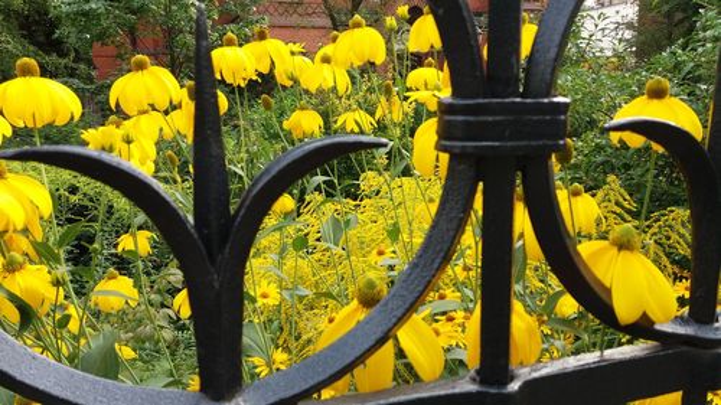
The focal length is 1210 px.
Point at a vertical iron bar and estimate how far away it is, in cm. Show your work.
Pixel: (498, 267)
Opposite edges: (492, 382), (501, 157)
Span in pixels = √((501 - 492)² + (382 - 157)²) = 225 px
Physical span ≈ 13.6 cm
Distance from the camera = focal length · physical span / span in pixels = 1210 · 13.6 / 225 = 73.1 cm
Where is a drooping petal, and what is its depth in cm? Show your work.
Pixel: (421, 348)
Opposite edges: (408, 319), (436, 378)
Span in pixels = √((436 - 408)² + (378 - 319)²) = 65 px
Physical span ≈ 4.2 cm
Distance from the camera = focal length · physical span / span in pixels = 1210 · 4.2 / 65 = 78.2 cm
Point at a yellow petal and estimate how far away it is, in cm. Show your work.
Pixel: (627, 288)
Opposite edges: (626, 251), (629, 323)
Span in pixels = √((629 - 626)² + (323 - 251)²) = 72 px
Physical span ≈ 4.6 cm
Distance from the camera = focal length · physical span / span in pixels = 1210 · 4.6 / 72 = 77.3 cm
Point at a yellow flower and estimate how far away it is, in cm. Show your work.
Pixel: (385, 355)
Opposite edges: (338, 313), (437, 376)
Span in pixels = √((437 - 338)² + (376 - 313)²) = 117 px
Physical span ≈ 7.6 cm
Distance from the camera = focal length · physical span / span in pixels = 1210 · 7.6 / 117 = 78.6 cm
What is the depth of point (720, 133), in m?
0.823
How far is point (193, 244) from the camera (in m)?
0.675
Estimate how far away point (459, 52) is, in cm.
70.7
